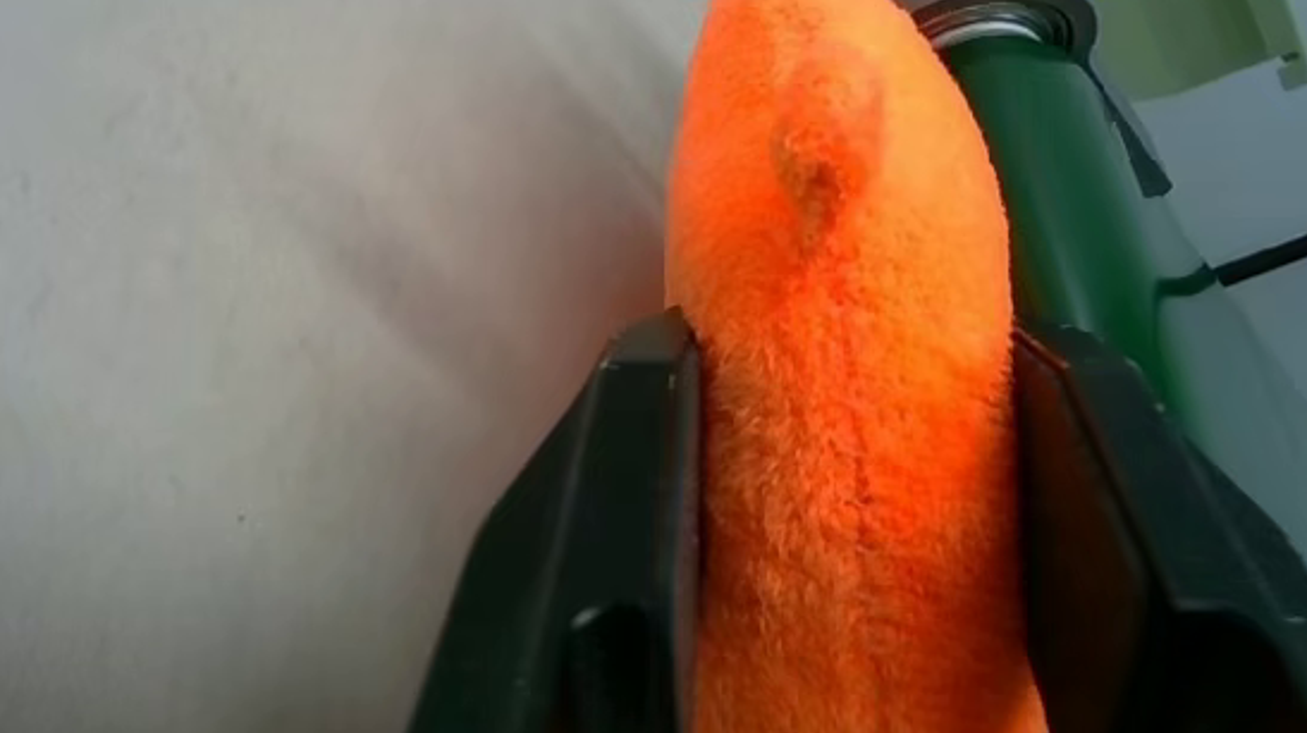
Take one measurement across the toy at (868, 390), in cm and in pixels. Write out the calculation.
Real size ≈ 2.7 cm
Edges: (704, 399), (1012, 384)
Size in pixels = √((1012 − 704)² + (399 − 384)²) = 308 px
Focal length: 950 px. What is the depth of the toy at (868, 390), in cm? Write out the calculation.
Distance from the camera = focal length × real size ÷ size in pixels = 950 × 2.7 ÷ 308 = 8.3 cm
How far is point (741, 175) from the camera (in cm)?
9.1
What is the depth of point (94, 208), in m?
0.081
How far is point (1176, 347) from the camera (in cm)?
10.7
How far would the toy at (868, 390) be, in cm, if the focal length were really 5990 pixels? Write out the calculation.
Distance from the camera = focal length × real size ÷ size in pixels = 5990 × 2.7 ÷ 308 = 52.5 cm
